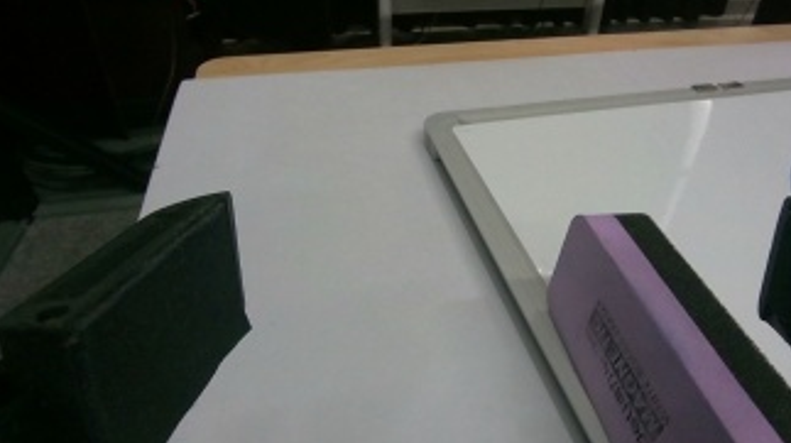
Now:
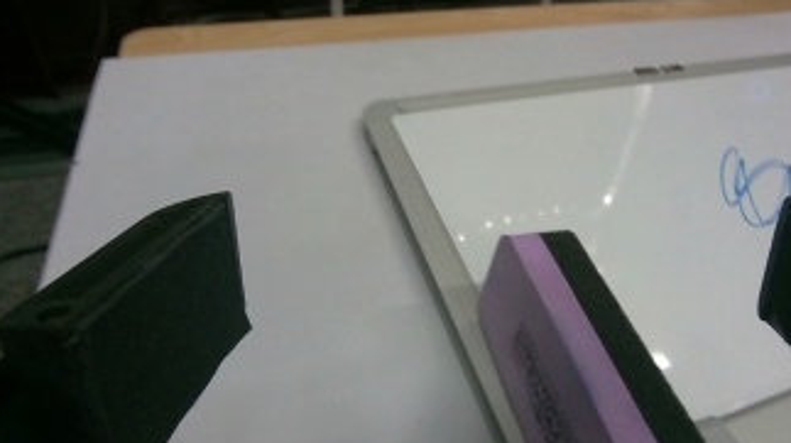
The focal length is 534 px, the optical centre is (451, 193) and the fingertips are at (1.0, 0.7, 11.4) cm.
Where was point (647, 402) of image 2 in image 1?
[740, 368]
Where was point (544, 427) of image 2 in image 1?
[626, 404]
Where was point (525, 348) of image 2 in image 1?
[602, 325]
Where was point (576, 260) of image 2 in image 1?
[653, 239]
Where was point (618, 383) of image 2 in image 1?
[708, 349]
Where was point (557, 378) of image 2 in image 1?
[639, 348]
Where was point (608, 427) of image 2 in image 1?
[702, 389]
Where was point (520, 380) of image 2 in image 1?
[596, 361]
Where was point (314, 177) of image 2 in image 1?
[378, 182]
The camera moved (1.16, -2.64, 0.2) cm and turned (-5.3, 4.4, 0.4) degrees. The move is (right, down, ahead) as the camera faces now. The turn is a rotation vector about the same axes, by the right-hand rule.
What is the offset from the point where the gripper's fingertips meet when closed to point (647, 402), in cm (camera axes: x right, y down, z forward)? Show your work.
Match in image 1: (740, 368)
Lens distortion: small
Corrected for the turn = (740, 368) rotated by (5.3, -4.4, -0.4) degrees = (684, 308)
Disparity in y = 308 - 402 = -94 px
Pixels from centre = 308 - 193 = 115 px
Depth = (focal length * move down - pixels from centre * move ahead) / disparity = (534 * (-2.64) - 115 * 0.2) / (-94) = (-1409.76 - 23) / (-94) = -1432.76 / (-94) = 15.2 cm
Right of the camera = (x - centre x) * depth / focal length = (647 - 451) * 15.2 / 534 = 5.6 cm
Down from the camera = (y - centre y) * depth / focal length = (402 - 193) * 15.2 / 534 = 5.9 cm
Offset = (right, down, depth) - fingertips = (5.6, 5.9, 15.2) - (1.0, 0.7, 11.4) = (4.6, 5.2, 3.8) cm
Would closing now pinch that exact spot? no
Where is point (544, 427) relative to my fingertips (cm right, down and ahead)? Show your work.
Match in image 1: (626, 404)
Lens distortion: small
Corrected for the turn = (626, 404) rotated by (5.3, -4.4, -0.4) degrees = (578, 344)
Disparity in y = 344 - 427 = -83 px
Pixels from centre = 344 - 193 = 151 px
Depth = (focal length * move down - pixels from centre * move ahead) / disparity = (534 * (-2.64) - 151 * 0.2) / (-83) = (-1409.76 - 30.2) / (-83) = -1439.96 / (-83) = 17.3 cm
Right of the camera = (x - centre x) * depth / focal length = (544 - 451) * 17.3 / 534 = 3.0 cm
Down from the camera = (y - centre y) * depth / focal length = (427 - 193) * 17.3 / 534 = 7.6 cm
Offset = (right, down, depth) - fingertips = (3.0, 7.6, 17.3) - (1.0, 0.7, 11.4) = (2.0, 6.9, 5.9) cm
Would closing now pinch that exact spot? no
